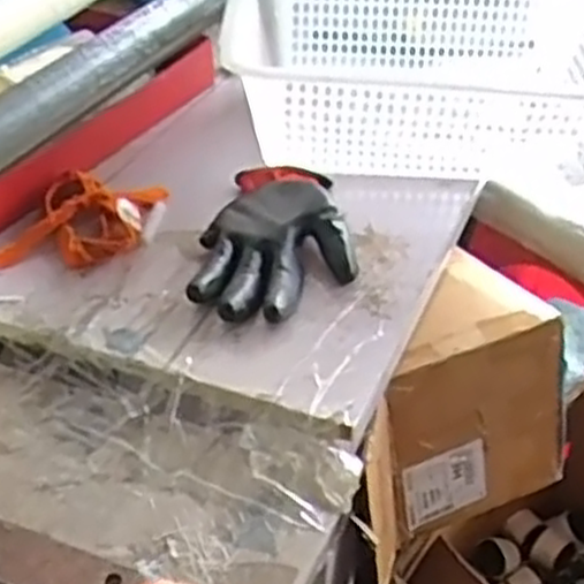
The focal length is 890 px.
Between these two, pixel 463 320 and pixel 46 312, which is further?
pixel 463 320

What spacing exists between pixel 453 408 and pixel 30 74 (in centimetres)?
49.2

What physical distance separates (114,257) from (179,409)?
0.176 m

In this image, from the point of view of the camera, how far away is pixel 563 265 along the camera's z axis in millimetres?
1259

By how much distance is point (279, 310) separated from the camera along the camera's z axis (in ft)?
2.115

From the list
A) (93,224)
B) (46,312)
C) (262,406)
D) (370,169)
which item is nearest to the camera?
(262,406)

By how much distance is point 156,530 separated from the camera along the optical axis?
1.734ft

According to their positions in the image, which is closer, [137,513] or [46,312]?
[137,513]

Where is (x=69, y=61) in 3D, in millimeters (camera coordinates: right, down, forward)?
(-198, -206, 812)

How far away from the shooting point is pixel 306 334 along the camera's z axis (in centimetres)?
64.5

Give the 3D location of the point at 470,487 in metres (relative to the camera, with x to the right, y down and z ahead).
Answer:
(0.186, 0.204, 0.908)

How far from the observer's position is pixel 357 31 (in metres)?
1.018

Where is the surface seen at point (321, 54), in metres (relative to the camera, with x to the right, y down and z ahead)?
(0.035, -0.272, 1.031)

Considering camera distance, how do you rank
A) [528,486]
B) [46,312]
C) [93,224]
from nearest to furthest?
[46,312], [93,224], [528,486]

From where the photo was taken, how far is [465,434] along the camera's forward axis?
0.884m

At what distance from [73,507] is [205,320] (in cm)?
16.9

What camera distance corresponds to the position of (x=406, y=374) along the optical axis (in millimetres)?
815

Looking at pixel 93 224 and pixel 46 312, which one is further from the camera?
pixel 93 224

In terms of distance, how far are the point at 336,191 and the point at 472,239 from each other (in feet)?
1.969

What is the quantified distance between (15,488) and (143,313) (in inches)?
6.34

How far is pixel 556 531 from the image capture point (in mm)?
1248

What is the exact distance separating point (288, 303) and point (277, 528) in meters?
0.184

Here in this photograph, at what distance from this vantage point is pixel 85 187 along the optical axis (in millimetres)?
762
